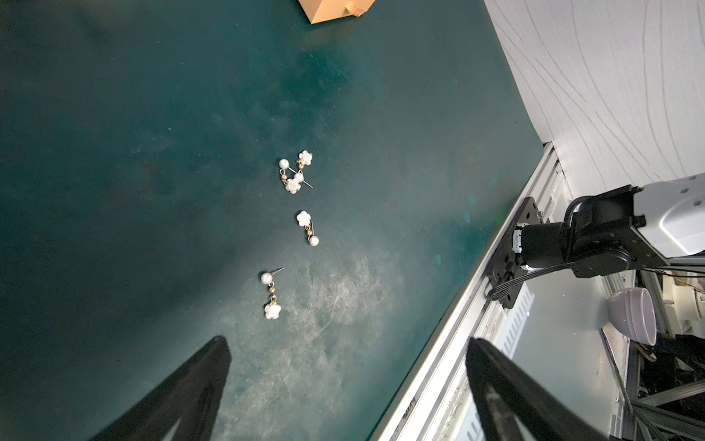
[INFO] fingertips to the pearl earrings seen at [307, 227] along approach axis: 120 mm
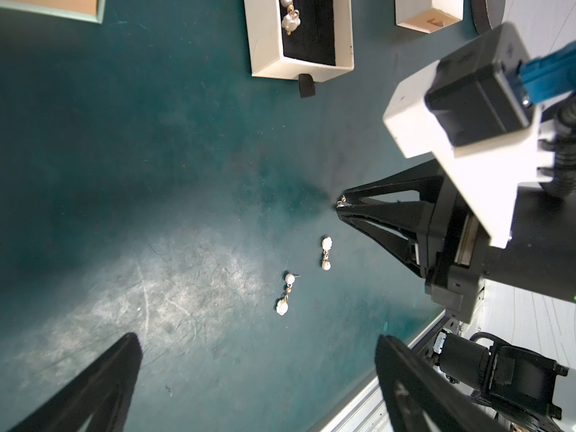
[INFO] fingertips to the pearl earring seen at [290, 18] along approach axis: 127 mm
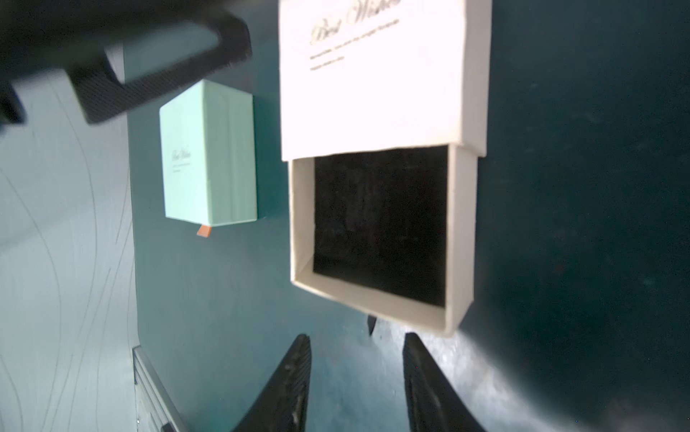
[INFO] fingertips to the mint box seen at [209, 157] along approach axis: 104 mm
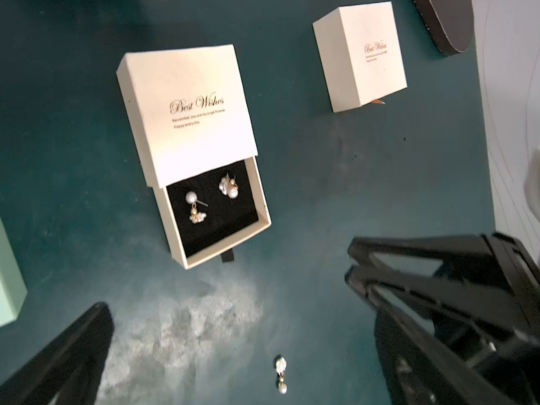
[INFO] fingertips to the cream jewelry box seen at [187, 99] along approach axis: 116 mm
